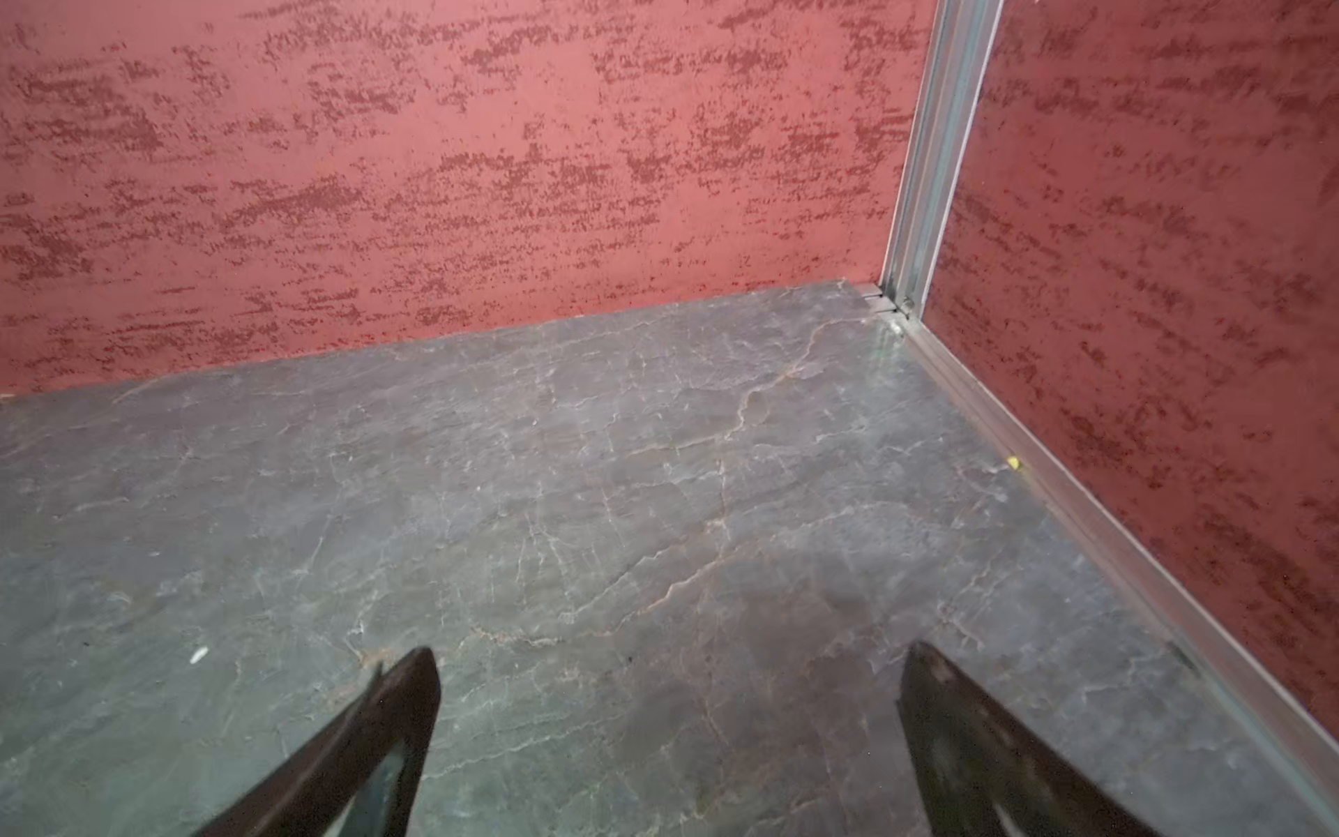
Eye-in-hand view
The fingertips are five inches off the floor.
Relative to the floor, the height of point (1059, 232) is three inches.
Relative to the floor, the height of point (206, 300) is two inches.
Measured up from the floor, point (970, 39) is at seven inches.
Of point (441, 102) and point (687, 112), point (687, 112) is lower.
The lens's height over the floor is nine inches.
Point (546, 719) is zero inches above the floor.
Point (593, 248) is two inches above the floor.
